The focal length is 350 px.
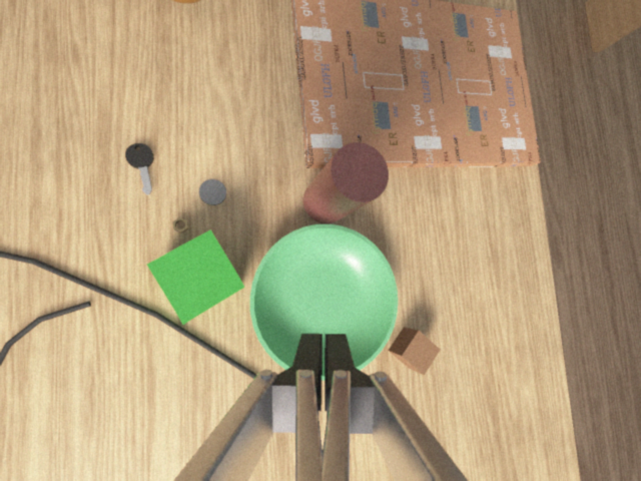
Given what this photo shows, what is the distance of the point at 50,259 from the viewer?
0.762 ft

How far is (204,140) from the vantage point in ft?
0.879

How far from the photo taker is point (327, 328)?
27.1cm

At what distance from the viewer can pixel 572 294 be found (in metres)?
1.301

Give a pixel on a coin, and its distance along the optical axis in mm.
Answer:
(212, 191), 263 mm

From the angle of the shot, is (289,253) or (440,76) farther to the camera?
(440,76)

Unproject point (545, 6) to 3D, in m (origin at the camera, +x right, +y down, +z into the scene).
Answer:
(0.928, -0.965, 1.444)

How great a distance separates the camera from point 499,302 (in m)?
0.319

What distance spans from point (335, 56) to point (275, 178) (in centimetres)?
11.6

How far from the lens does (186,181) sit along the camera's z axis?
26.1cm

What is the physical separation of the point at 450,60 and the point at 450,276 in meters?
0.198

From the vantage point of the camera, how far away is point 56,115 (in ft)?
0.799

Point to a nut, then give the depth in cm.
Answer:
(180, 219), 25.2 cm

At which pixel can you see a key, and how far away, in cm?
(141, 162), 25.1 cm

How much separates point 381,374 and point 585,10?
2.050 m

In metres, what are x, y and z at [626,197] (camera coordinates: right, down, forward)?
(1.253, -0.174, 1.433)

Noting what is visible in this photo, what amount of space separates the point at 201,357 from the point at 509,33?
1.335 ft

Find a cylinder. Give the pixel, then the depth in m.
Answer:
[347,182], 0.209 m

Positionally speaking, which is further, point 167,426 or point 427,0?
point 427,0

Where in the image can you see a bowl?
(324, 294)

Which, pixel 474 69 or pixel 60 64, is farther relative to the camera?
pixel 474 69

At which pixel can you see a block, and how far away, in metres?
(195, 277), 0.215 metres

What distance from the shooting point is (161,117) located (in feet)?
0.859
